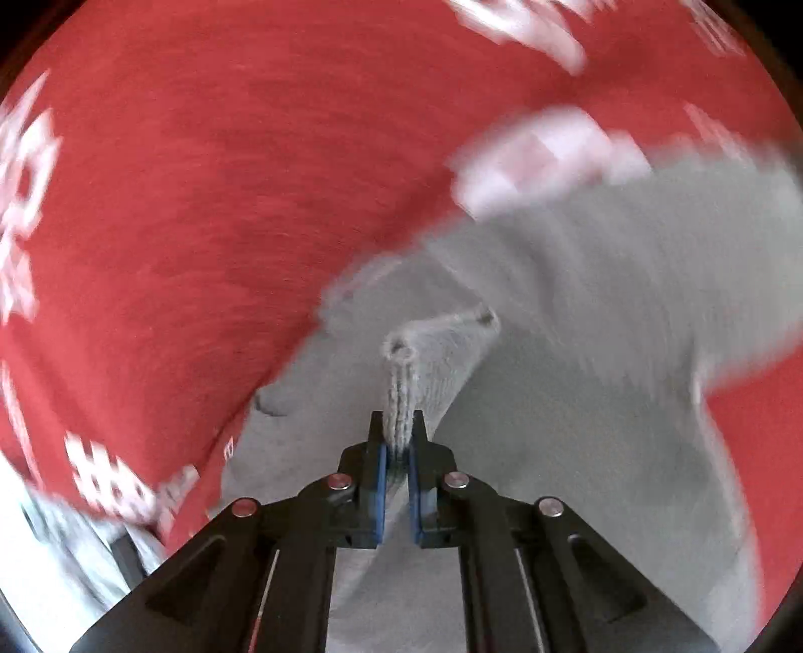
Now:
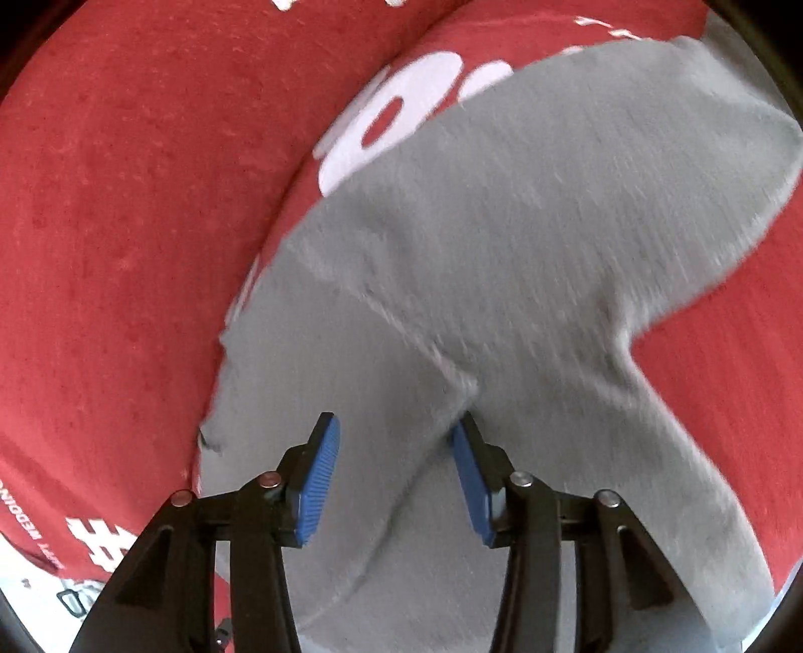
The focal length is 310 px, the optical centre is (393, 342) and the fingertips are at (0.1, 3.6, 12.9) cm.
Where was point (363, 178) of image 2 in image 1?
[520, 218]
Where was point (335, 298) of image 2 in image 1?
[473, 306]
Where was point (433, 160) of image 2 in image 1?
[583, 226]
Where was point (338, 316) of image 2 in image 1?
[471, 322]
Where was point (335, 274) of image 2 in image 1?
[478, 285]
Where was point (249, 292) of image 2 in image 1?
[370, 277]
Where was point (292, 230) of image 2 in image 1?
[440, 237]
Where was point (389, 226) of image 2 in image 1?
[538, 263]
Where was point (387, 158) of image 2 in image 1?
[547, 210]
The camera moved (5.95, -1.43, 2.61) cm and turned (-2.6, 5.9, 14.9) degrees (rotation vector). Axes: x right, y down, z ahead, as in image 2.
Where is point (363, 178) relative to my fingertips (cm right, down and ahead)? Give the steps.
Same point in image 1: (520, 218)
Lens distortion: too large to triangulate
Depth ≈ 16.8 cm
Right of the camera ≈ -1.9 cm
Down from the camera ≈ -9.9 cm
From the fingertips = (right, down, depth) - fingertips = (-1.9, -9.9, 16.8) - (0.1, 3.6, 12.9) = (-2.0, -13.5, 3.9) cm
Between the fingers? no
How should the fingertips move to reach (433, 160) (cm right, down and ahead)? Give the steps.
Same point in image 1: (583, 226)
Lens distortion: too large to triangulate
Depth ≈ 14.2 cm
Right of the camera ≈ 2.1 cm
Down from the camera ≈ -9.5 cm
From the fingertips = (right, down, depth) - fingertips = (2.1, -9.5, 14.2) - (0.1, 3.6, 12.9) = (2.0, -13.1, 1.3) cm
Between the fingers? no
